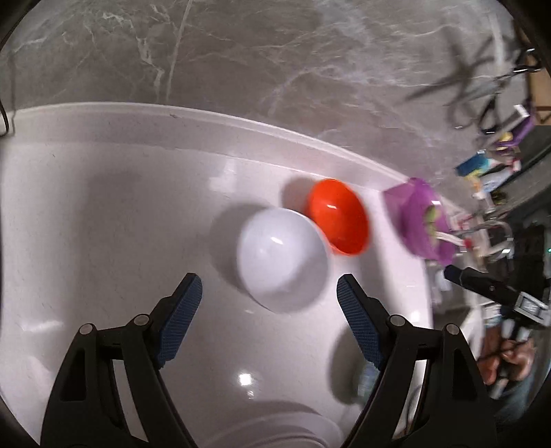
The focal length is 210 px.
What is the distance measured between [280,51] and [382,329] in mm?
235

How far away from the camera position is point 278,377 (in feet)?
0.590

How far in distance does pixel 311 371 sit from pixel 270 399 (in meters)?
0.058

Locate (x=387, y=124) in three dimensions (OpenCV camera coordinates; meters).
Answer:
(0.168, -0.143, 0.251)

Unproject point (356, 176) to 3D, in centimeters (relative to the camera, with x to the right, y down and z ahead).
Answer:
(14.8, -8.1, 34.1)

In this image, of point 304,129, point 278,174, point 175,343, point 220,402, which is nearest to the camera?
point 175,343

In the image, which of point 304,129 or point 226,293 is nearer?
point 226,293

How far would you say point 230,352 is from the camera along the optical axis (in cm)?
17.7

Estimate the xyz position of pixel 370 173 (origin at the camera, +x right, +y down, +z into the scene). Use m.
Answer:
(0.175, -0.088, 0.342)

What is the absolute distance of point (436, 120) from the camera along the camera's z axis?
232 mm

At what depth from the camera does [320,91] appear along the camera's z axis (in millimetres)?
207

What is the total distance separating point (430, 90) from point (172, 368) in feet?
1.457

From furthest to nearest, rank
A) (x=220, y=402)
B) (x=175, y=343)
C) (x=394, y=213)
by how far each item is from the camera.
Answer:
(x=394, y=213)
(x=220, y=402)
(x=175, y=343)

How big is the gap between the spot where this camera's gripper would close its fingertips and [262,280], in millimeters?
100

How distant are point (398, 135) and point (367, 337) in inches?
12.44

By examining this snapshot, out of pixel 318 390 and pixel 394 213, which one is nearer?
pixel 318 390

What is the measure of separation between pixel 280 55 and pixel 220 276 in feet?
0.781

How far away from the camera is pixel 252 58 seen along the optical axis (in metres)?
0.166

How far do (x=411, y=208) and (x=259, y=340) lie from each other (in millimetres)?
400

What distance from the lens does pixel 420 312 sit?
1.054 ft

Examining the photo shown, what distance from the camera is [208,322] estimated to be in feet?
0.604

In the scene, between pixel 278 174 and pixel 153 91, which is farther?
pixel 278 174

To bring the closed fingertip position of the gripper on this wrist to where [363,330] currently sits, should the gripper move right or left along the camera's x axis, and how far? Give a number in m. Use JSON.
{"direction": "right", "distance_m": 0.037}

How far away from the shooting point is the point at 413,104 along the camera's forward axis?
213mm

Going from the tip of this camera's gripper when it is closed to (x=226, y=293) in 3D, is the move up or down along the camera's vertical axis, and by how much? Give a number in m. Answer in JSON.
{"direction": "down", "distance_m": 0.037}

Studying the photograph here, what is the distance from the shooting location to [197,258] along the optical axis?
8.31 inches

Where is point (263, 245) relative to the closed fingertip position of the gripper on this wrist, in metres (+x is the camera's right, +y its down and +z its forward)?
(-0.009, -0.010, 0.111)
